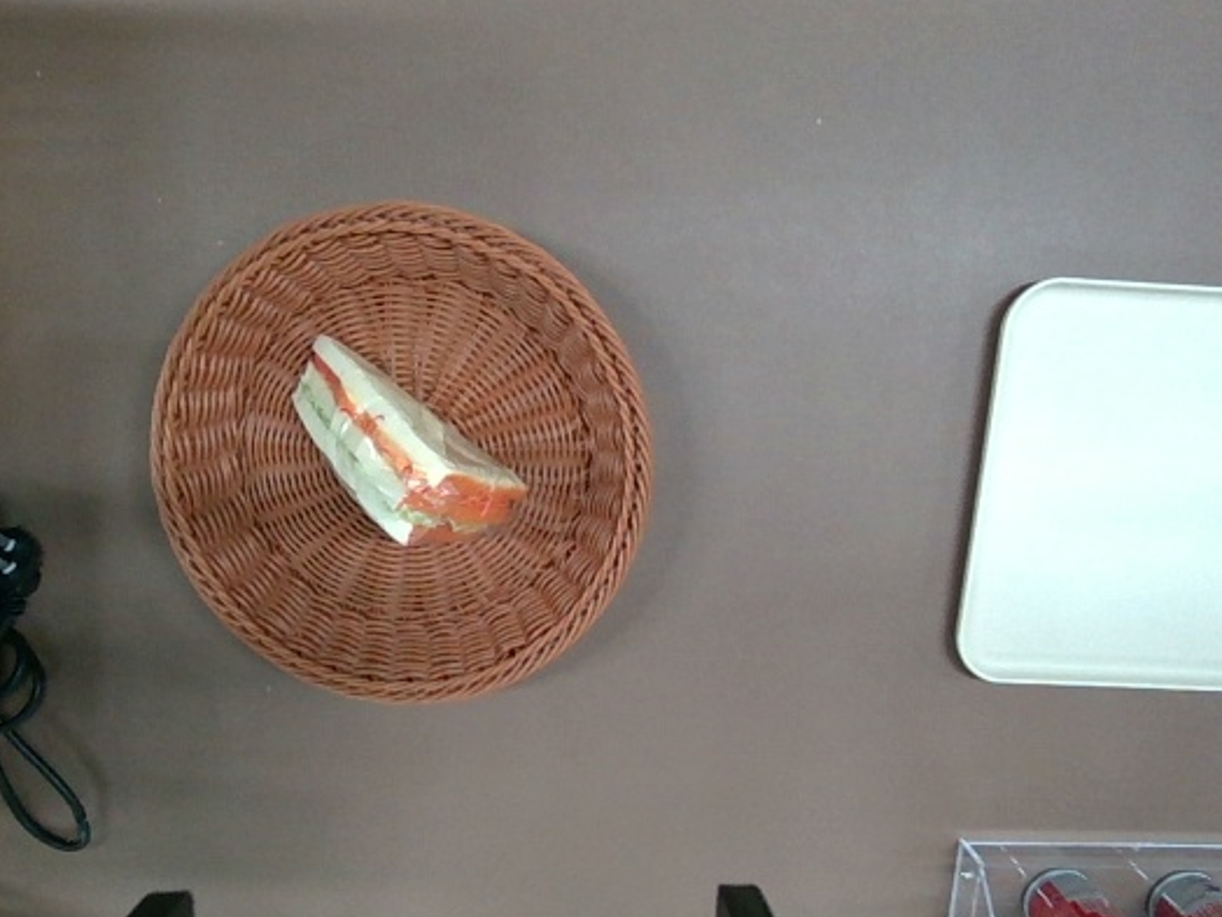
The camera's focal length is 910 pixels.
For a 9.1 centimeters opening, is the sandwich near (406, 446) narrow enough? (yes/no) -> yes
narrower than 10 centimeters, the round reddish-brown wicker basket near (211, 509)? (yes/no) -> no
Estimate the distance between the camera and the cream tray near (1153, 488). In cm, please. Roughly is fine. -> 60 centimeters
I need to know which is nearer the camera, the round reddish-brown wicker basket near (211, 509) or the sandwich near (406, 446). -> the sandwich
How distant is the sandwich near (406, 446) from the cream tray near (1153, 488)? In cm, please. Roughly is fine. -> 49 centimeters
